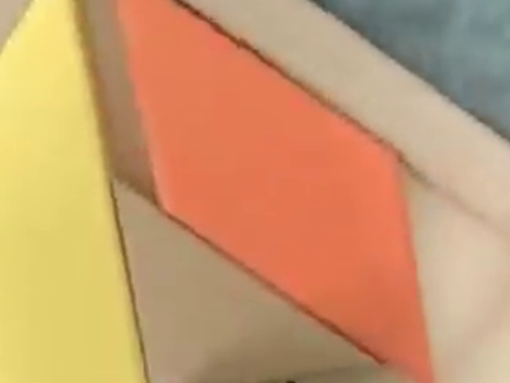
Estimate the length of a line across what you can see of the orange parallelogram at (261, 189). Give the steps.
True size ≈ 2.4 cm
Edge pixels: (220, 249), (322, 103)
Size in the image = √((322 − 220)² + (249 − 103)²) = 178 px
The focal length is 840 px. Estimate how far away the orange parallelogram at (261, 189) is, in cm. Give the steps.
Depth = focal length × true size / size in the image = 840 × 2.4 / 178 = 11.3 cm
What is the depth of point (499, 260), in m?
0.117
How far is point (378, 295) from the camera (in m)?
0.117
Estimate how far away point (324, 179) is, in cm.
11.4
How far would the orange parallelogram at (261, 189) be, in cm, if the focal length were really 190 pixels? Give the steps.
Depth = focal length × true size / size in the image = 190 × 2.4 / 178 = 2.6 cm
